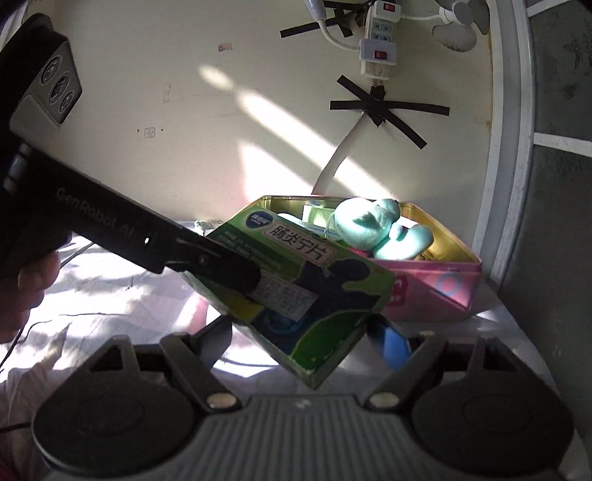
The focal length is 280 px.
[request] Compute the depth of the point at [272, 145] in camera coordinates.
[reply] Somewhere near 0.509 metres.
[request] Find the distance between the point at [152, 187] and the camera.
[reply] About 0.580 metres.
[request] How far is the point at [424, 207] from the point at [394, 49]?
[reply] It comes to 0.316 metres.
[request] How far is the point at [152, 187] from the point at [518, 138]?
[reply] Approximately 0.809 metres.
